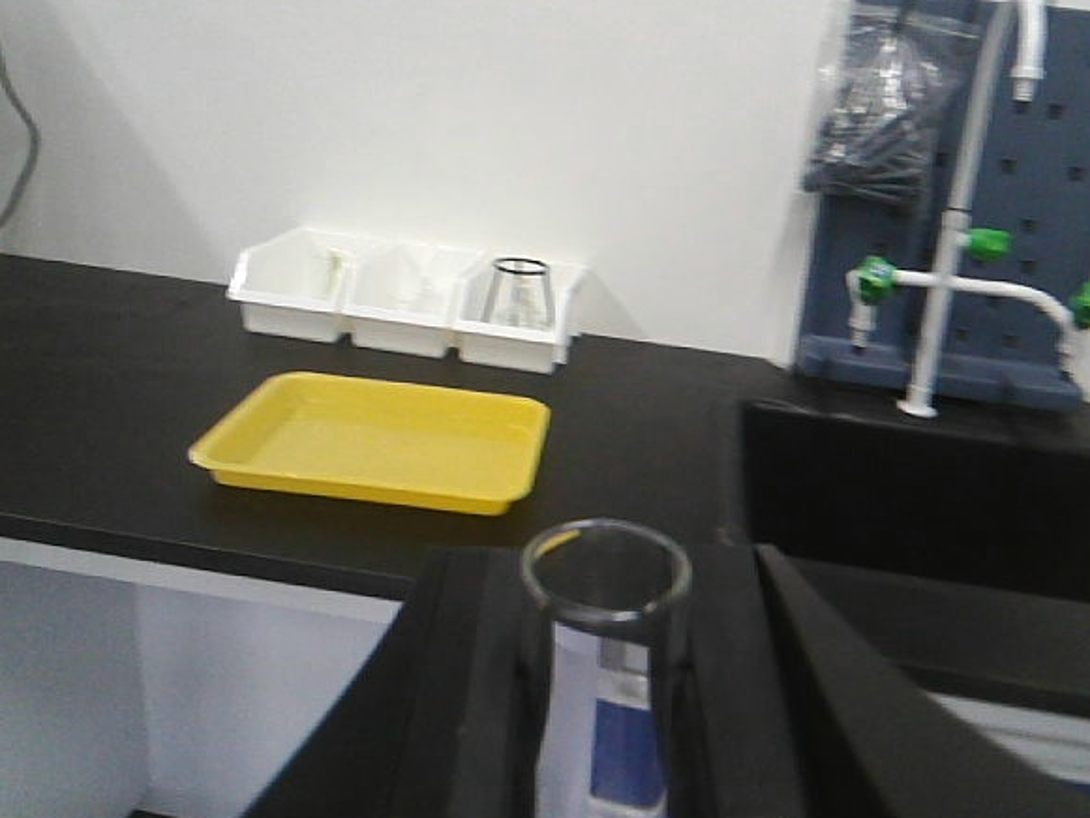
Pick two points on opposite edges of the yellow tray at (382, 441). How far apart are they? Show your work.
Real span ≈ 33.9 cm
Opposite edges: (218, 422), (536, 459)
Span in pixels = √((536 − 218)² + (459 − 422)²) = 320 px
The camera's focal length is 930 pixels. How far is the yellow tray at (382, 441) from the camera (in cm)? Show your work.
Depth = focal length × real span ÷ span in pixels = 930 × 33.9 ÷ 320 = 98.5 cm
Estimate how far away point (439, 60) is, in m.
1.396
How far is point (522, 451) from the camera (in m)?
1.056
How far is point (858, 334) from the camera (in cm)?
114.4
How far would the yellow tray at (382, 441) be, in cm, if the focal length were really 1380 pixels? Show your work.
Depth = focal length × real span ÷ span in pixels = 1380 × 33.9 ÷ 320 = 146.2 cm
